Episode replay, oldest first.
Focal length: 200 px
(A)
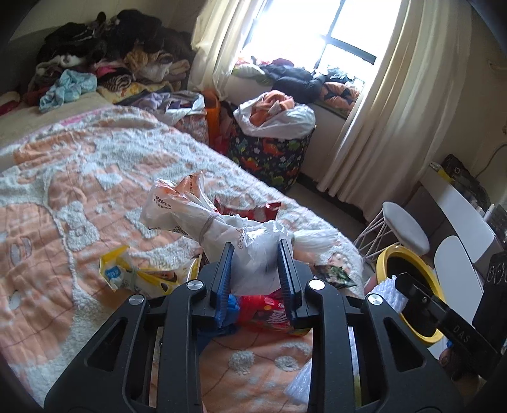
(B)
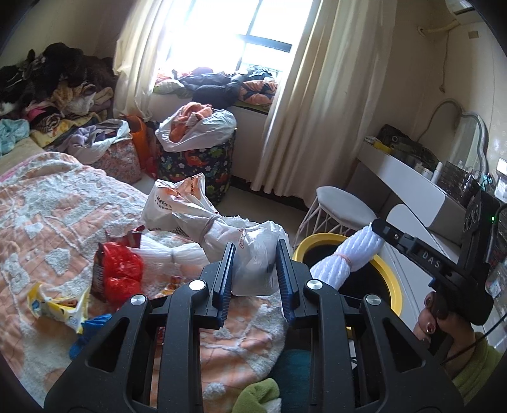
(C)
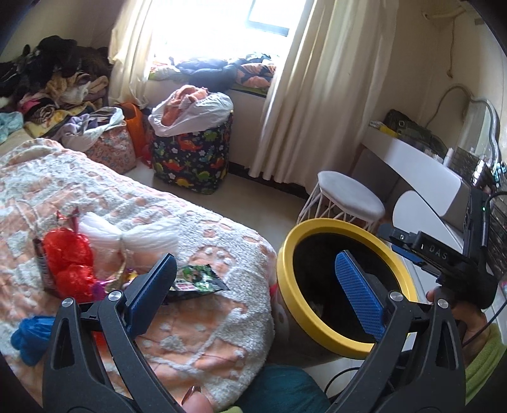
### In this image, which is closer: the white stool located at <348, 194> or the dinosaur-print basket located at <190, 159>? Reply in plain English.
For the white stool located at <348, 194> versus the dinosaur-print basket located at <190, 159>, closer to the camera is the white stool.

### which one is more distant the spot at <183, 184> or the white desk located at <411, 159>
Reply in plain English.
Looking at the spot at <183, 184> and the white desk located at <411, 159>, the one further back is the spot at <183, 184>.

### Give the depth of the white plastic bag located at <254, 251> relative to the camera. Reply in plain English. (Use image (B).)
The estimated depth of the white plastic bag located at <254, 251> from the camera is 11.9 cm.

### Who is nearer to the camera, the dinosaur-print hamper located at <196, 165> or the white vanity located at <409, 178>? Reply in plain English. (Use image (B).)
Weighing the dinosaur-print hamper located at <196, 165> against the white vanity located at <409, 178> for camera distance, the nearer is the white vanity.

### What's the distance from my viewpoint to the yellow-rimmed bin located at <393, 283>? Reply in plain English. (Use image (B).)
The yellow-rimmed bin located at <393, 283> is at a depth of 33.0 cm.

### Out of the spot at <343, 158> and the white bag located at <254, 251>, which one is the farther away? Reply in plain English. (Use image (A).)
Comparing the spot at <343, 158> with the white bag located at <254, 251>, the object at greater depth is the spot at <343, 158>.

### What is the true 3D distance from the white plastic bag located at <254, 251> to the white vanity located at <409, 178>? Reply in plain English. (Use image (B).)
A string stretched from the white plastic bag located at <254, 251> to the white vanity located at <409, 178> would measure 84.9 cm.

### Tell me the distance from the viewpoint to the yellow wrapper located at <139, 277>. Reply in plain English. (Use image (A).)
The distance between the camera and the yellow wrapper located at <139, 277> comes out to 14.8 cm.

